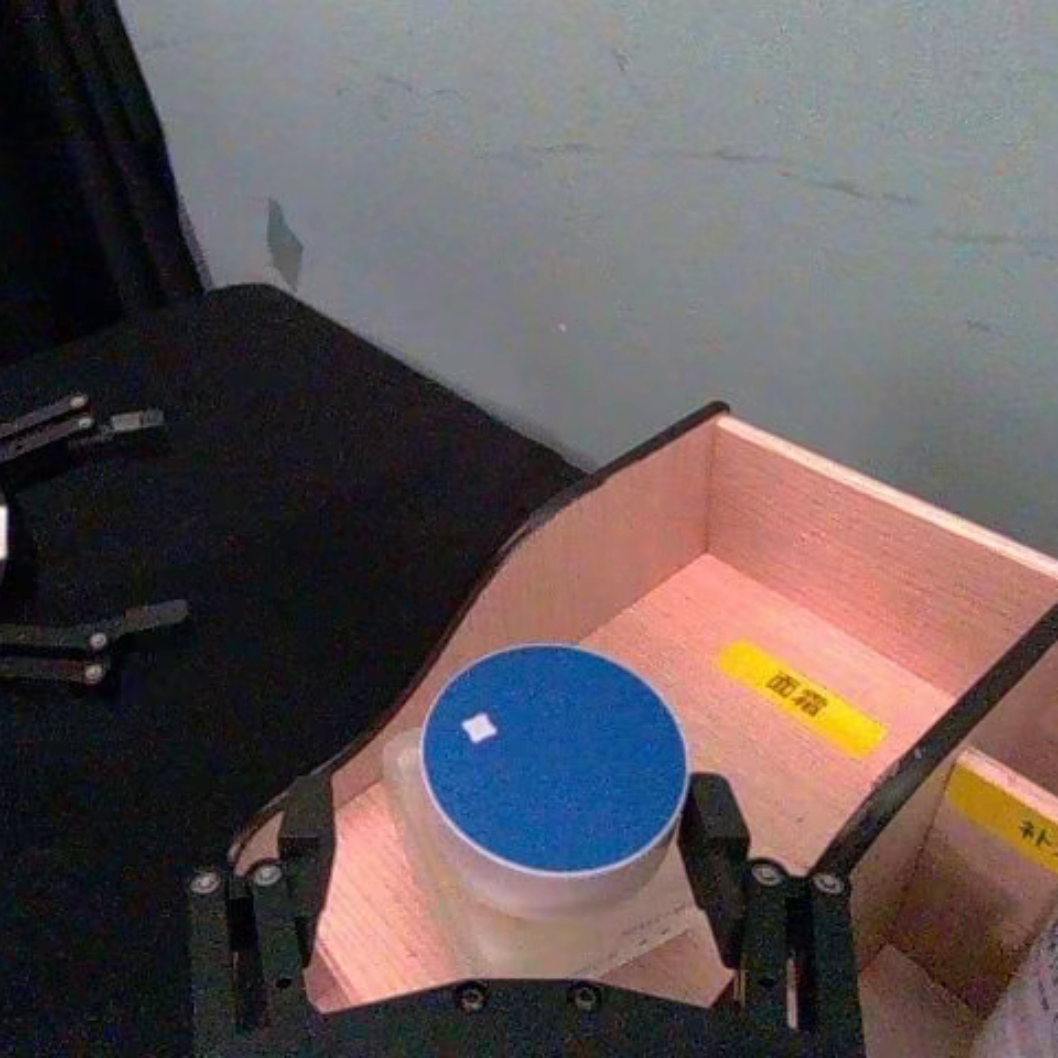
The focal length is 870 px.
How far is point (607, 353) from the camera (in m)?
0.432
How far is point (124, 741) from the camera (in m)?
0.375
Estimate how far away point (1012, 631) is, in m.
0.214
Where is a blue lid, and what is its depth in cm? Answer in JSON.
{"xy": [554, 761], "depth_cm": 15.1}
